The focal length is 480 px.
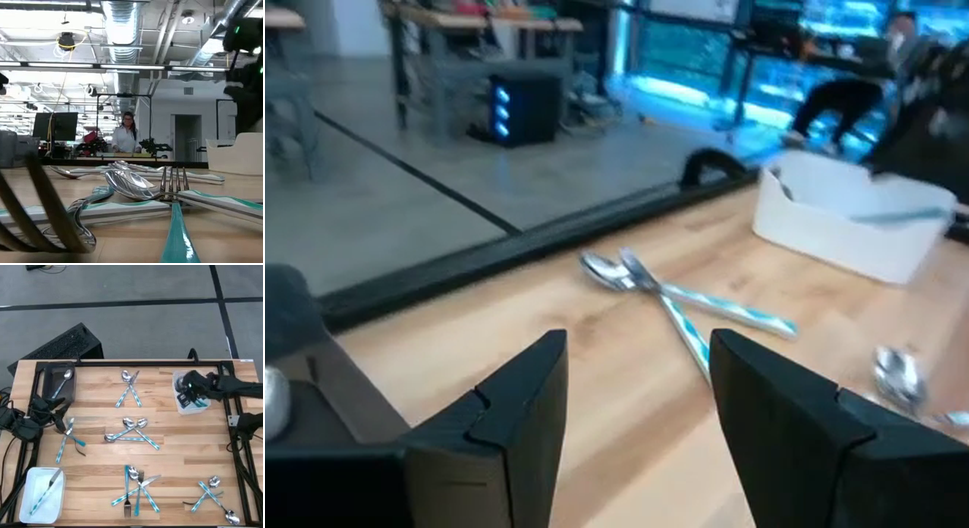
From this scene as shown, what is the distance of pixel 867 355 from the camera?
40.6 centimetres

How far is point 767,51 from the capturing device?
385.3cm

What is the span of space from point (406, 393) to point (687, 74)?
5063mm

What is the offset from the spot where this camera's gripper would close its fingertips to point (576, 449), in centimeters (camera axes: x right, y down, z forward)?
(-3.0, 9.2, 17.6)

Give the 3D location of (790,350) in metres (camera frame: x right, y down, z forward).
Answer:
(0.144, 0.072, 0.400)

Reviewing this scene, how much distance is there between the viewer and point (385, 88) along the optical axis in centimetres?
420.1

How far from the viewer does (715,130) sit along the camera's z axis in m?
4.303

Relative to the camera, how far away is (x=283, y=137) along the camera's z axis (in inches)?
105.06

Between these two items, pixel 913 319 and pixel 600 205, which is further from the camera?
pixel 600 205

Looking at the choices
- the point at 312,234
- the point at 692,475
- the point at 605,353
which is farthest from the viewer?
the point at 312,234

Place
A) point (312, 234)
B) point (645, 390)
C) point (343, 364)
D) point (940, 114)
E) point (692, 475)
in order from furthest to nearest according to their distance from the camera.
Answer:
point (312, 234) → point (940, 114) → point (645, 390) → point (692, 475) → point (343, 364)

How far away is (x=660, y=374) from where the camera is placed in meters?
0.353

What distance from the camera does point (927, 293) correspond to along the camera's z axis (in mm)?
516

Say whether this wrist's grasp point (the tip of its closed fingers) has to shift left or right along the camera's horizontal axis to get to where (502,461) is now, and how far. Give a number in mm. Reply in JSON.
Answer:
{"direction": "left", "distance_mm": 19}

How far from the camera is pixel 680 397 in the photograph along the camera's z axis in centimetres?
33.6

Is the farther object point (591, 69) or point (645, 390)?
point (591, 69)

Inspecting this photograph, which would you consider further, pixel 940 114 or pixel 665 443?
pixel 940 114

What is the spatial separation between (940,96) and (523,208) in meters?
2.197

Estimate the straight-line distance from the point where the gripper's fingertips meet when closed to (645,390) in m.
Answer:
0.238

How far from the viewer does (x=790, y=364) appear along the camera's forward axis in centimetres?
8.7

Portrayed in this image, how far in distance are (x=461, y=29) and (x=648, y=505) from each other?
349.9cm

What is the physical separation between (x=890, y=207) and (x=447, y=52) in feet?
10.623

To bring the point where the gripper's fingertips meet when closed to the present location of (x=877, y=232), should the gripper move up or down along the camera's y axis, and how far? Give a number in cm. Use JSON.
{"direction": "up", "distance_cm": 5.3}

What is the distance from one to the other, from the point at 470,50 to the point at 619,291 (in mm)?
3389

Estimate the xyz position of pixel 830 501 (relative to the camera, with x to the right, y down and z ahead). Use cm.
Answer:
(2.8, 3.1, 6.3)

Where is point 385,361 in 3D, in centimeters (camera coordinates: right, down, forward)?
(-16.4, 6.9, 32.8)

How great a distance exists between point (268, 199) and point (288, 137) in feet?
2.037
